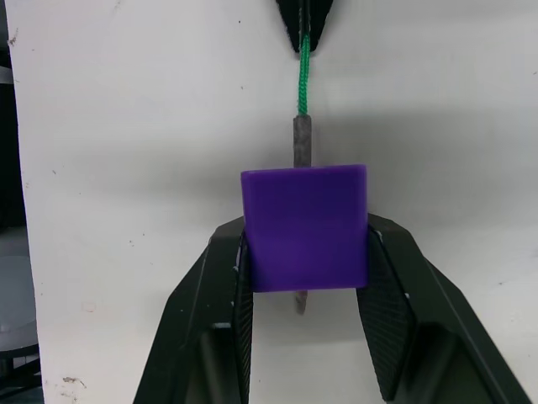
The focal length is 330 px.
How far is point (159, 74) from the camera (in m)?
0.102
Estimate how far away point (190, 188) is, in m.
0.102
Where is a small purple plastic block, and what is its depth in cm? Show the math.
Position in the image: (305, 214)
Endpoints: (245, 231), (366, 225)
Apparent size = sqrt((366 - 245)^2 + (231 - 225)^2) = 121 px
Physical size: about 2.9 cm
Distance from the camera = focal length * physical size / apparent size = 330 * 2.9 / 121 = 7.9 cm
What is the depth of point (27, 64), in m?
0.103
